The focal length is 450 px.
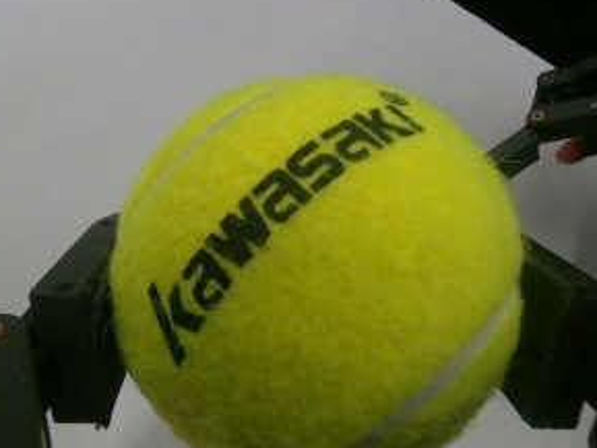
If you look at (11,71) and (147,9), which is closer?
(11,71)

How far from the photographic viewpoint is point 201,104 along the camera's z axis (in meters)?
0.251

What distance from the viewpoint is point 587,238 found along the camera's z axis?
0.316m

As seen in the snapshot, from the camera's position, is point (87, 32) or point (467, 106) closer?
point (87, 32)

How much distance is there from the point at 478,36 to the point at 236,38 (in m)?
0.212

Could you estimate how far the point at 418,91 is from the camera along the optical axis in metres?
0.324

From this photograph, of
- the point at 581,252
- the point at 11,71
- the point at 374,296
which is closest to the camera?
the point at 374,296

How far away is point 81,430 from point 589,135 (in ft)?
0.859

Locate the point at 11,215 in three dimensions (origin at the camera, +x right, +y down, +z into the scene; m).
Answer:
(-0.127, -0.004, 0.185)

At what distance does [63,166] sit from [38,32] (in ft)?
0.289

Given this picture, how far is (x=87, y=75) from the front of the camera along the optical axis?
232 millimetres

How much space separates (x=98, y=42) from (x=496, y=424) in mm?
291

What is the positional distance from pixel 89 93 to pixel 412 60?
0.227 m

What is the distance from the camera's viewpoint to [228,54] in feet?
0.906

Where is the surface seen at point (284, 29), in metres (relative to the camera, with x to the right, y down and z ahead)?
(-0.010, -0.131, 0.305)

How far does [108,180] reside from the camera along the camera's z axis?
209mm

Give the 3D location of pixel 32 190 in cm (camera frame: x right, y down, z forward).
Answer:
(-12.2, -1.5, 19.3)

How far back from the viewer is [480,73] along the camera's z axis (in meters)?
0.361

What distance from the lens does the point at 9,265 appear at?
0.175m

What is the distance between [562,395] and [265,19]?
11.26 inches

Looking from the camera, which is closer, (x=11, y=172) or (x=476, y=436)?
(x=11, y=172)

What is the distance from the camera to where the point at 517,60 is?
38.7cm

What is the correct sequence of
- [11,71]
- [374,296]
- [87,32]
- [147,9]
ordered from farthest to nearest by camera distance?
[147,9], [87,32], [11,71], [374,296]
